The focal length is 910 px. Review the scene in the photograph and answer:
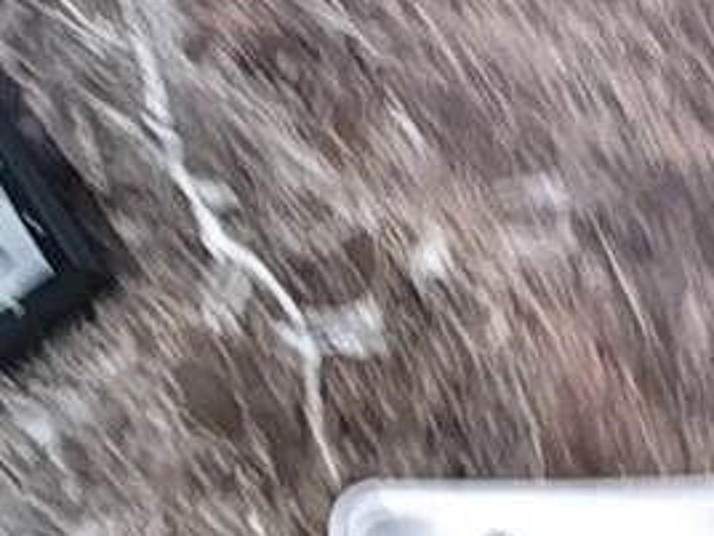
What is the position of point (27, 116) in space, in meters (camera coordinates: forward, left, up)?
(0.314, 0.119, 0.056)

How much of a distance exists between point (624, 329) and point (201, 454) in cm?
13.8

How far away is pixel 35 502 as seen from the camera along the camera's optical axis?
0.27 meters

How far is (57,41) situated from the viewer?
0.32m

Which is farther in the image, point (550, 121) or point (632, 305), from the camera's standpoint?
point (550, 121)

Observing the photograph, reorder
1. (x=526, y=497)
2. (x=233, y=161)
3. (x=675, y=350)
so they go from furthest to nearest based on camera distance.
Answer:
(x=233, y=161) → (x=675, y=350) → (x=526, y=497)

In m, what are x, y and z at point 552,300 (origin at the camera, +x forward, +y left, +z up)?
(0.286, -0.062, -0.010)

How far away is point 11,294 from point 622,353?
0.19 m

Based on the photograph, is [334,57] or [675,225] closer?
[675,225]

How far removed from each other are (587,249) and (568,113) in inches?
1.92

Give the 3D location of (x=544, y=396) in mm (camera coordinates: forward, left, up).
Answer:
(276, -58, -39)

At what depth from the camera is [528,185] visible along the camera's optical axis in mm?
298

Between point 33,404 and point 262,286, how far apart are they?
84 mm

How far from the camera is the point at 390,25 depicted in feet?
1.05

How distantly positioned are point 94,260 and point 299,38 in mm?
108

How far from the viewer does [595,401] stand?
0.904 feet

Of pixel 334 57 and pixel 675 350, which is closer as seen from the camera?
pixel 675 350

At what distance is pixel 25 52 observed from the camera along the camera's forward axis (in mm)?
323

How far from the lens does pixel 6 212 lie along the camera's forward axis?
0.28 m

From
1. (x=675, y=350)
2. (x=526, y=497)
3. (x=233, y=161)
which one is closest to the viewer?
(x=526, y=497)

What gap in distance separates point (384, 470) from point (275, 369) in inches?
1.82

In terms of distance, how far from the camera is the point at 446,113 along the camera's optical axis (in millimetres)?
307

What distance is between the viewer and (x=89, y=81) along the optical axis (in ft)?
1.04
